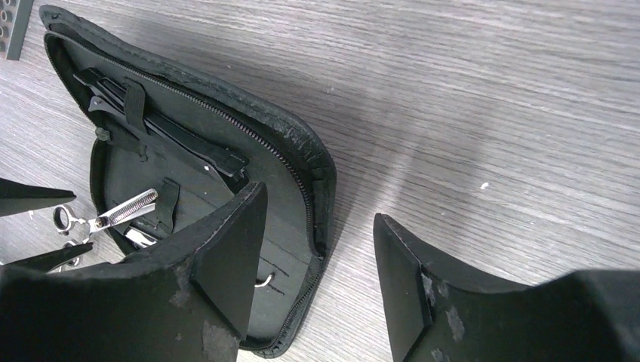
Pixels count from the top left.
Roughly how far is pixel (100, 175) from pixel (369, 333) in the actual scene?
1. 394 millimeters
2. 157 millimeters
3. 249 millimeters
3.
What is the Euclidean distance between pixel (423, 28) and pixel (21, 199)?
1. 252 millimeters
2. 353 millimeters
1.
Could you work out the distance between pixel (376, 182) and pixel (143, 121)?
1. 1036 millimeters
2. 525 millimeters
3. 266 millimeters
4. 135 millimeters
4.
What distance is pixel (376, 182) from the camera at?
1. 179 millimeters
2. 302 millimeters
1.
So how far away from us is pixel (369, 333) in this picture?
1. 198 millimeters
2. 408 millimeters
1.
